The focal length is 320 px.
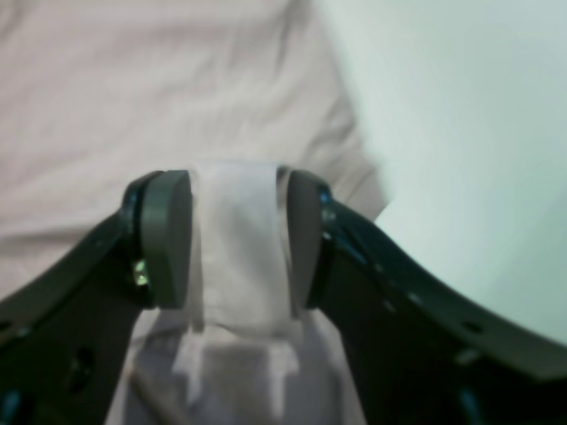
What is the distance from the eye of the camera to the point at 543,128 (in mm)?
262

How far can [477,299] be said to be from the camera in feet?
0.718

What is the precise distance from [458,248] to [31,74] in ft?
1.027

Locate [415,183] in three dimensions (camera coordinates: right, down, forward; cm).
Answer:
(9.1, -2.0, 23.2)

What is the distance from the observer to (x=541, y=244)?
9.35 inches

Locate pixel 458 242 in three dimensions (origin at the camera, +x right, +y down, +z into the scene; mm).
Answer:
(116, 20, 227)

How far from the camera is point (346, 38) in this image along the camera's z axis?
25.4cm

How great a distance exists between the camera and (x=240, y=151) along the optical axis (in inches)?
8.59

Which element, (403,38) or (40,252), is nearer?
(40,252)

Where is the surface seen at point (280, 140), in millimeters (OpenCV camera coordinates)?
(-2, -50, 225)

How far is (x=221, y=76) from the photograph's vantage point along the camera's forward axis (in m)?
0.230

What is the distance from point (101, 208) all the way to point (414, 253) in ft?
0.666

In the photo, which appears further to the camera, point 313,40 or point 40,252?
point 313,40

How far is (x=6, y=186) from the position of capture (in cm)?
18.8

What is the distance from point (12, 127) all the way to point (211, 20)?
0.519ft

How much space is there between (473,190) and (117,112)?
0.827ft

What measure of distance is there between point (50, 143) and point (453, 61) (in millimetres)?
300

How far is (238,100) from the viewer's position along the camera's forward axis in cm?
22.7

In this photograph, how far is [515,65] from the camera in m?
0.273

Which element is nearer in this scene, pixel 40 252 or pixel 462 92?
pixel 40 252

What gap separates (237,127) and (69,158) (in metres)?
0.111
